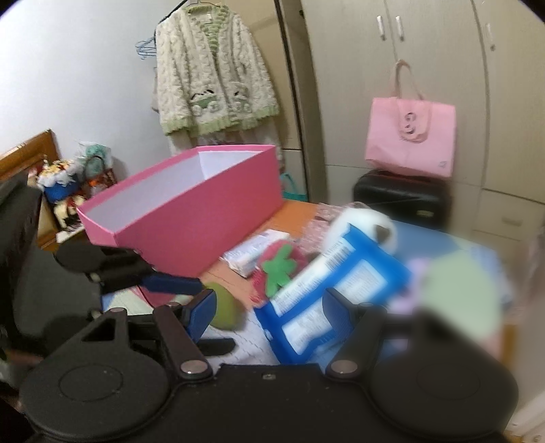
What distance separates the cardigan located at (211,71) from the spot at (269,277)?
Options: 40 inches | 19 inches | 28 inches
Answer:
40 inches
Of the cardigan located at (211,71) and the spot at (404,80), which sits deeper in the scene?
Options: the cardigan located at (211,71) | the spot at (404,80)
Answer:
the cardigan located at (211,71)
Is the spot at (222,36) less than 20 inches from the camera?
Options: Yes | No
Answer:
No
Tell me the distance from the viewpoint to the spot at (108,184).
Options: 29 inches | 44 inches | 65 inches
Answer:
44 inches
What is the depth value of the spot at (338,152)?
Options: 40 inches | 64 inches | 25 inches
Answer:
40 inches
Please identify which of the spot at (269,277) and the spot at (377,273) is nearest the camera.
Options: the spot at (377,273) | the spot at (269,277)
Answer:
the spot at (377,273)
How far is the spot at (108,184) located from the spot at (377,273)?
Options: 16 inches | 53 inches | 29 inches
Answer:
53 inches
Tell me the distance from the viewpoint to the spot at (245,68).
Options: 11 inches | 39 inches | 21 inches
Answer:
39 inches
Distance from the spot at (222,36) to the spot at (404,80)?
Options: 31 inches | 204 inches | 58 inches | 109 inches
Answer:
31 inches
